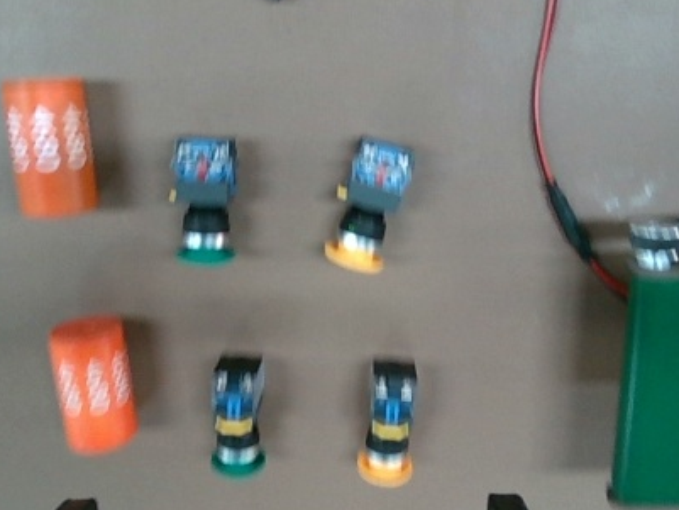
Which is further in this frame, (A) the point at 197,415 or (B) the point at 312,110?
(A) the point at 197,415

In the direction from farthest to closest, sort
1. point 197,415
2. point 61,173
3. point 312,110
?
point 197,415
point 312,110
point 61,173

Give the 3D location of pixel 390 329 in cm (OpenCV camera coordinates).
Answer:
(3.5, 5.1, 45.2)

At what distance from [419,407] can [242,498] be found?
151 mm

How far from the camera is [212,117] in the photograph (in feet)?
1.361

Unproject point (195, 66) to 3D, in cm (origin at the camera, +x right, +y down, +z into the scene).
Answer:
(-8.9, -11.6, 40.6)

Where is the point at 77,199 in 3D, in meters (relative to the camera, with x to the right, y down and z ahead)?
(-0.158, -0.034, 0.395)

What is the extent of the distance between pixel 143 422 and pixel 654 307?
1.148 ft

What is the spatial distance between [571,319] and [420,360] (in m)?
0.106

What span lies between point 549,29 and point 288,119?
6.58 inches

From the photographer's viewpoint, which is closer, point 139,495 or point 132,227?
point 132,227

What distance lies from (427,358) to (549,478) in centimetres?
13.4

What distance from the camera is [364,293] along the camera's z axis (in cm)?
44.5

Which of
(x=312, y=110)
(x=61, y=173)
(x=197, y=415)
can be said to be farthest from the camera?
(x=197, y=415)

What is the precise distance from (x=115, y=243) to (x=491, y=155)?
9.97 inches

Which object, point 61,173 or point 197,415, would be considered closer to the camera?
point 61,173

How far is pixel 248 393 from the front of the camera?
42.9 cm

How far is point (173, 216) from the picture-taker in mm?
433

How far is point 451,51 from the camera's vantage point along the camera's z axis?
40.0cm

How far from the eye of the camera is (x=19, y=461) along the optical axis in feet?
1.583

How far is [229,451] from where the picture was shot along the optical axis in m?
0.442

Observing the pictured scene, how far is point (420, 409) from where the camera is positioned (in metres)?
0.468

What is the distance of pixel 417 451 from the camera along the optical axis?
476 mm
